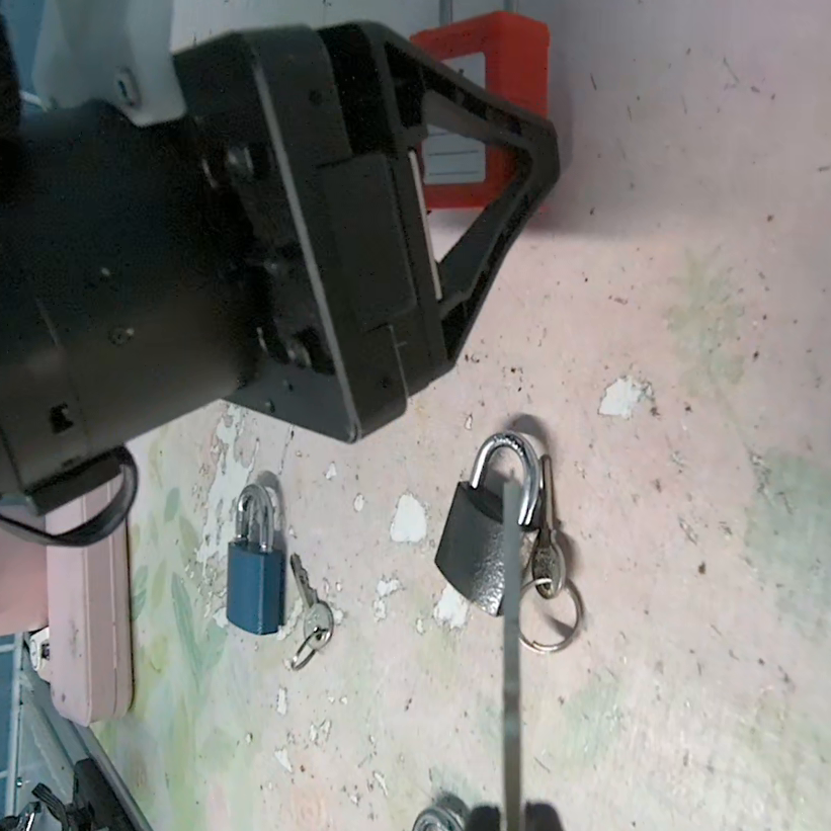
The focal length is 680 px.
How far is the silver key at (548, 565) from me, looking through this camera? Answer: ~20.4 cm
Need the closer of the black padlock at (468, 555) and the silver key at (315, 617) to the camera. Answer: the black padlock
